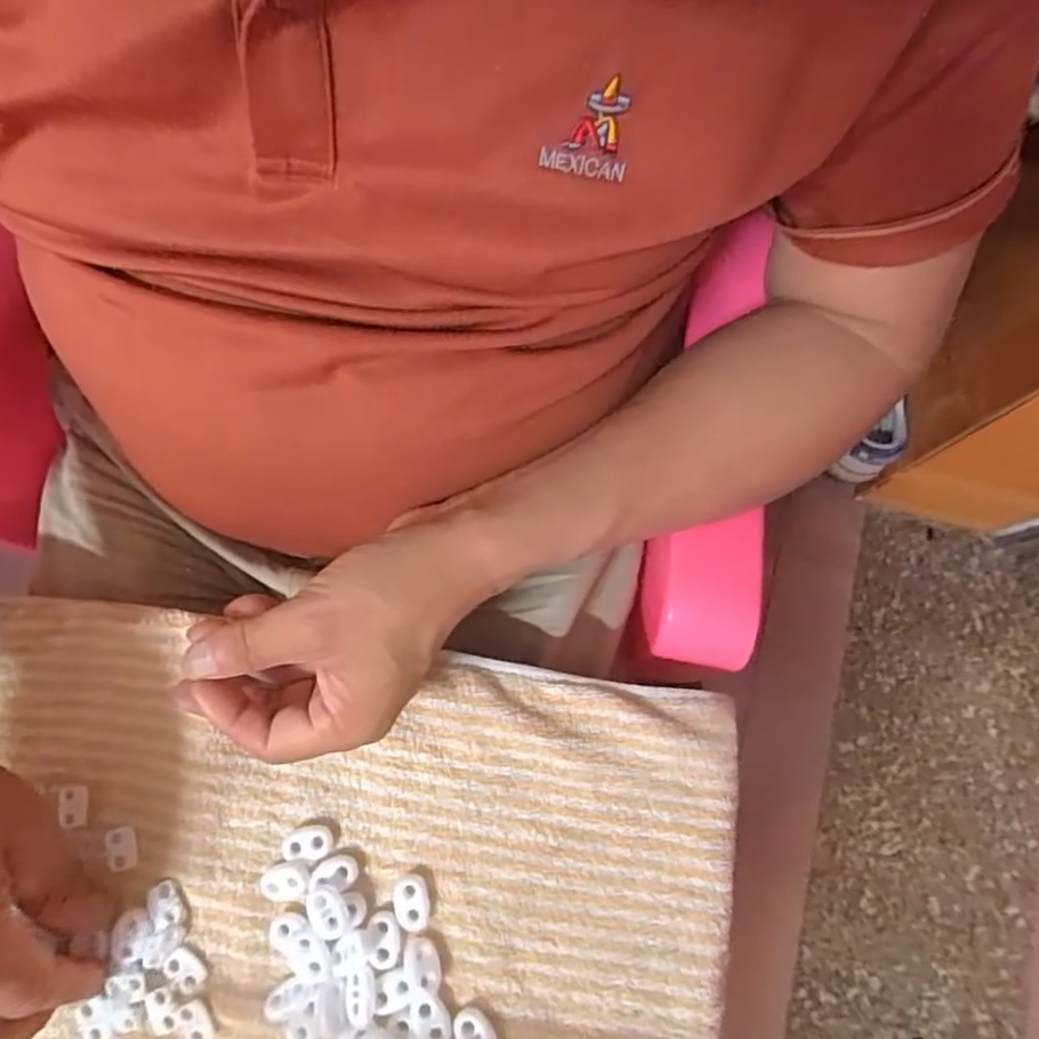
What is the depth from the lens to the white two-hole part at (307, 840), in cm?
30.9
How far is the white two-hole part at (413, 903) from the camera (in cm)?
30.3
